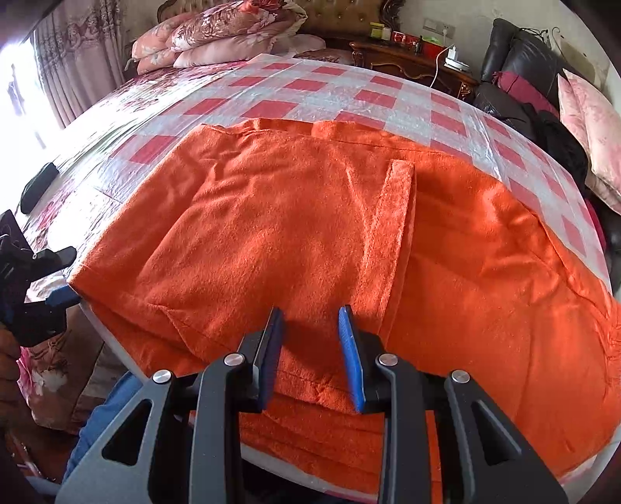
depth at the red-and-white checked plastic sheet at pixel column 342, row 97 (meters): 0.279
viewer distance to the orange fleece pants at pixel column 310, row 216 (meters): 0.144
depth to the spot at pixel column 344, row 197 (meters): 0.150
